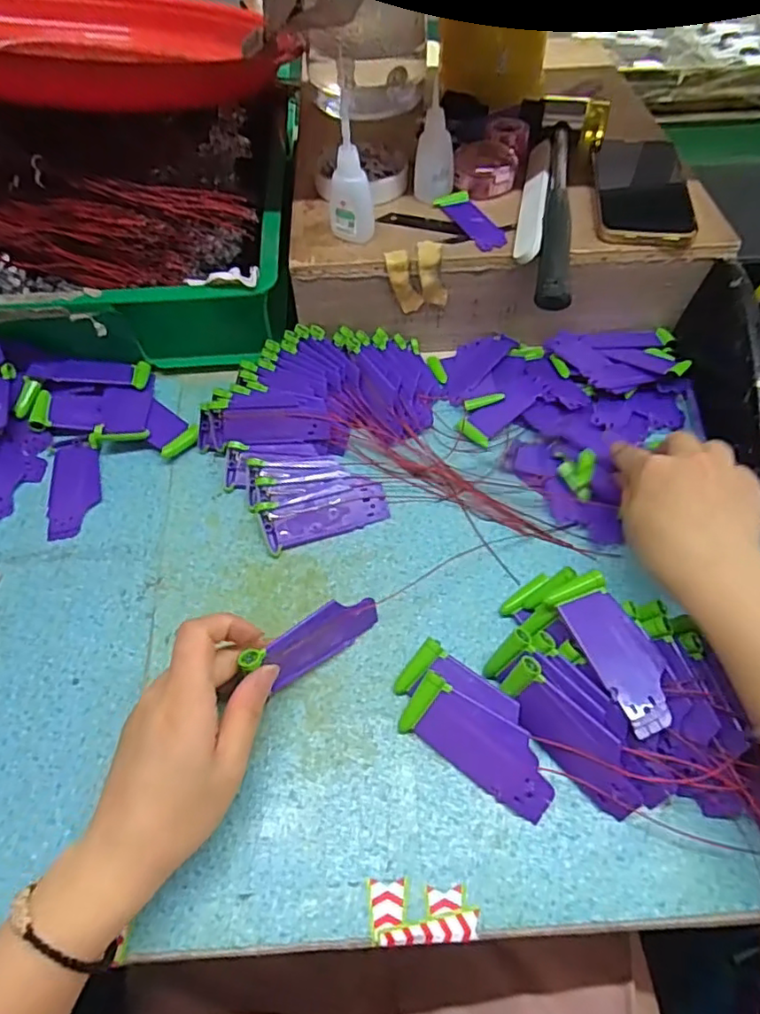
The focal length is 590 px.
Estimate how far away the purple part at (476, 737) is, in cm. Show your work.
Opposite edges: (412, 694), (553, 798)
Real span ≈ 9.7 cm
Span in the image = √((553 - 412)² + (798 - 694)²) = 175 px
Depth = focal length · real span / span in the image = 590 · 9.7 / 175 = 32.7 cm
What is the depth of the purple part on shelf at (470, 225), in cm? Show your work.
Opposite edges: (445, 195), (500, 249)
Real span ≈ 6.1 cm
Span in the image = √((500 - 445)² + (249 - 195)²) = 77 px
Depth = focal length · real span / span in the image = 590 · 6.1 / 77 = 46.7 cm
